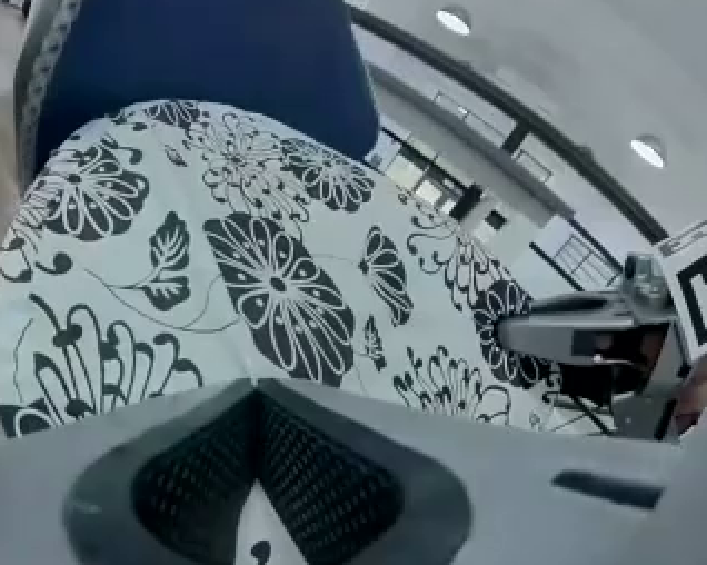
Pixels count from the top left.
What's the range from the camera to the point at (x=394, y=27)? 129.4cm.
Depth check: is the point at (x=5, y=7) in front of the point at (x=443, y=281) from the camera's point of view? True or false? False.
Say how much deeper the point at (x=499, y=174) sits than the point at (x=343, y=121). 17.7cm.
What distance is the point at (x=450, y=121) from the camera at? 59.3cm.
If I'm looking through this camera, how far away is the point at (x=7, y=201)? 58.8cm.
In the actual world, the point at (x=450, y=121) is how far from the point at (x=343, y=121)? 26.7cm.
